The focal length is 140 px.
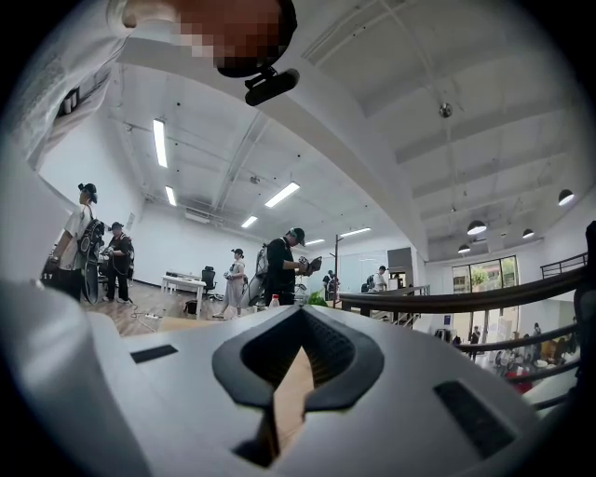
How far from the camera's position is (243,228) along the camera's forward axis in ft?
19.747

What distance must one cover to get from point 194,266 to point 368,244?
22.571ft

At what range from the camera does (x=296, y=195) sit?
4.235m

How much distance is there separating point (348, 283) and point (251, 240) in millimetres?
4550

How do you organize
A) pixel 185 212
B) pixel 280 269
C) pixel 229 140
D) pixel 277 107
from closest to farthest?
pixel 277 107, pixel 280 269, pixel 229 140, pixel 185 212

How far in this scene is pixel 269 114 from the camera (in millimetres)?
760

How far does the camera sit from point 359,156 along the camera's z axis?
3.575 ft

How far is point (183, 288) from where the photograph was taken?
13.771 ft

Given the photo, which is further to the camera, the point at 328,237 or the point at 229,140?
the point at 328,237

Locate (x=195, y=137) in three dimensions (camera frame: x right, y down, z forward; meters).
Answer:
(-2.145, -2.048, 2.134)

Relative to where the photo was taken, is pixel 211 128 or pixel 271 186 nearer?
pixel 211 128

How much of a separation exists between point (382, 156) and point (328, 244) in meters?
4.736

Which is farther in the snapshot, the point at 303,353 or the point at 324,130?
the point at 324,130

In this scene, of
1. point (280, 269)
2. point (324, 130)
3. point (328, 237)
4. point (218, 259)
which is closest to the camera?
point (324, 130)

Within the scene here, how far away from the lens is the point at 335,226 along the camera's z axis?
240.31 inches

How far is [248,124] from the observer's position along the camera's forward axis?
6.539 feet

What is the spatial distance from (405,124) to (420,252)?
143.68 inches

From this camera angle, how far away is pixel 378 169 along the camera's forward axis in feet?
4.532

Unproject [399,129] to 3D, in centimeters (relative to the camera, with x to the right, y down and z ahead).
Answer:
(175.0, -188.6, 181.0)

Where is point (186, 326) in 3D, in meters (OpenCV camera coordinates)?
(-0.539, 0.428, 0.497)

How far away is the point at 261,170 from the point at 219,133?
4.343 feet

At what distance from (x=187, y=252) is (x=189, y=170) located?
10.594 feet

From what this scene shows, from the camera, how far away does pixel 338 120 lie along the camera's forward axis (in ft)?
3.210
